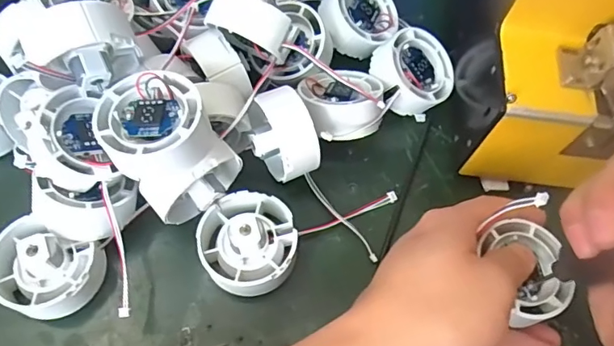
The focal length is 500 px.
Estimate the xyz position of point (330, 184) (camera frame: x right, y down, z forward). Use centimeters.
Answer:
(1.5, 0.7, 31.7)

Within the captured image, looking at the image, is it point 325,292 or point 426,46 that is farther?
point 426,46

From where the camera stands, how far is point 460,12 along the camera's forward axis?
37.3 cm

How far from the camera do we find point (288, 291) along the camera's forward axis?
0.283m

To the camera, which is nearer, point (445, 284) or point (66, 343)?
point (445, 284)

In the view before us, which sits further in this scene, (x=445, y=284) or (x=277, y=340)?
(x=277, y=340)

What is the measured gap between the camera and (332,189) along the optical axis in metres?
0.314

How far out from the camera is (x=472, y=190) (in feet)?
1.060

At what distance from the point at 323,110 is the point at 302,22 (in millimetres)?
71

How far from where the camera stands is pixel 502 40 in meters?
0.270

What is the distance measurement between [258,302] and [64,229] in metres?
0.113

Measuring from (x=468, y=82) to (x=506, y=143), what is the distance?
0.193ft

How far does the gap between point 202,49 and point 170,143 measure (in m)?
0.081

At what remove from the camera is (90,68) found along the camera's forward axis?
0.255 m

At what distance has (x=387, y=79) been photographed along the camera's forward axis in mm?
317

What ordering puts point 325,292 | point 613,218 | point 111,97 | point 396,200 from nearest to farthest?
point 613,218, point 111,97, point 325,292, point 396,200

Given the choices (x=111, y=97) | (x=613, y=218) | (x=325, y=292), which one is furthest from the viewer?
(x=325, y=292)

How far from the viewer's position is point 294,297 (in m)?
0.281

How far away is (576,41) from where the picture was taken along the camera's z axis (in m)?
0.276

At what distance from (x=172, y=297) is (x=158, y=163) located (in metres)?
0.082

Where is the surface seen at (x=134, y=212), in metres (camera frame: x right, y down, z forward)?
(-0.103, 0.023, 0.296)

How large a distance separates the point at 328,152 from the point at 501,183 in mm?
114

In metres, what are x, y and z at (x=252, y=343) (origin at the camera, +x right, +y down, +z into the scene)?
(-0.029, 0.092, 0.267)
